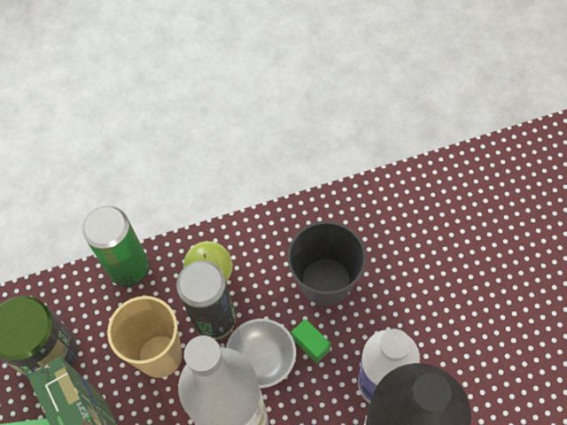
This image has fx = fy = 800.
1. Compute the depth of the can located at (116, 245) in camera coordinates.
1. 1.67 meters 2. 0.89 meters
2
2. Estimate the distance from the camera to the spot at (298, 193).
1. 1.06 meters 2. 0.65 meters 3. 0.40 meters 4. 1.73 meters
1
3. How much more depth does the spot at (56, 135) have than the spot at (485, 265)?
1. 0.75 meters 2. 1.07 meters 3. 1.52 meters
2
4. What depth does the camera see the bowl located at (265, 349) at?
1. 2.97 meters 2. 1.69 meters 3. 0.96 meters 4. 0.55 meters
3
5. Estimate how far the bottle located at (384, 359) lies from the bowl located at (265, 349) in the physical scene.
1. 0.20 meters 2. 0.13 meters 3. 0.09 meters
1
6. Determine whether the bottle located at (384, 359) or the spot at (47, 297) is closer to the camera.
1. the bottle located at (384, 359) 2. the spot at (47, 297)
1
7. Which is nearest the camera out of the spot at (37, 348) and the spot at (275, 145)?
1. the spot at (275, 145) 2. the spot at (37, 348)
2
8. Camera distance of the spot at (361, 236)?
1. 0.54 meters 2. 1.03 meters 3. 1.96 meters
2
